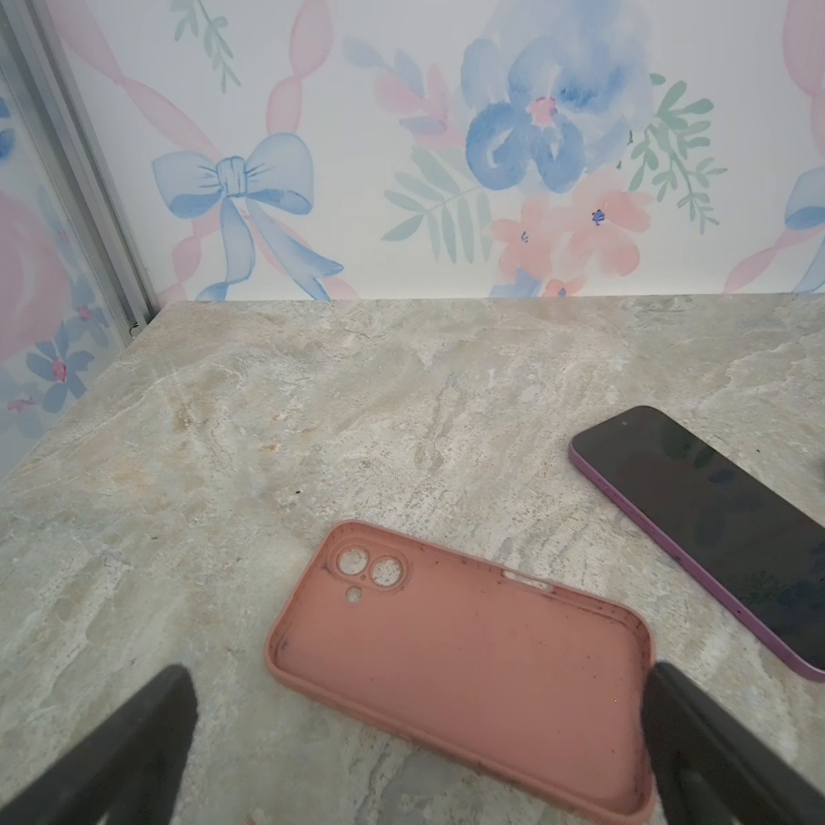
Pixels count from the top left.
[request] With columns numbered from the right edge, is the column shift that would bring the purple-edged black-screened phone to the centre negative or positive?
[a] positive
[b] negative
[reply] [a] positive
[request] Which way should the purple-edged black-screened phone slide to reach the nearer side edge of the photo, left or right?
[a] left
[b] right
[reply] [b] right
